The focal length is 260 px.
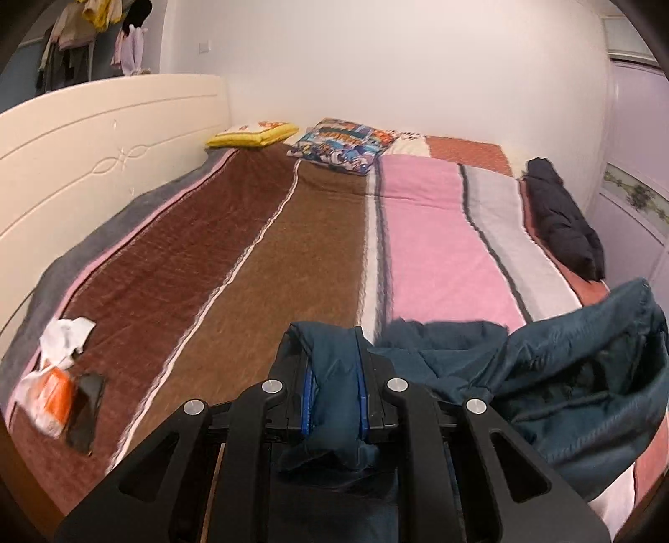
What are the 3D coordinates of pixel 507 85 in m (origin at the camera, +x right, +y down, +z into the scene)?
(0.993, -1.069, 0.910)

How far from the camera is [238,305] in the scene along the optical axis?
1.555ft

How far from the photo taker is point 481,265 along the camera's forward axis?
2.122 ft

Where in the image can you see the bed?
(317, 233)

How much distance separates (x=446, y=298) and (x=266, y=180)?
796mm

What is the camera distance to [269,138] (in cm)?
104.8

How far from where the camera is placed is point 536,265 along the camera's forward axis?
0.69 meters

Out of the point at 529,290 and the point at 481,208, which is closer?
the point at 529,290

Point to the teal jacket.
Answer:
(564, 368)

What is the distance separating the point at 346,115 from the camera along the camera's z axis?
121.1 cm

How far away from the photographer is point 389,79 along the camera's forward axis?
105.6cm

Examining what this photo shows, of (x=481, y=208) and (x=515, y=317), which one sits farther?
(x=481, y=208)

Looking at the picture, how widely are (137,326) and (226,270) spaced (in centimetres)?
23.8

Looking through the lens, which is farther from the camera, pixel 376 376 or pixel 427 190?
pixel 427 190

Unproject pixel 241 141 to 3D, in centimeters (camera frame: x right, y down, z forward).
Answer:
(-41.6, -60.5, 102.2)

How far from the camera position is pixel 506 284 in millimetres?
586

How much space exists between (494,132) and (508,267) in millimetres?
995

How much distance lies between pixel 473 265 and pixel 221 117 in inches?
56.66

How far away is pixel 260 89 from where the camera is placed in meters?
1.16
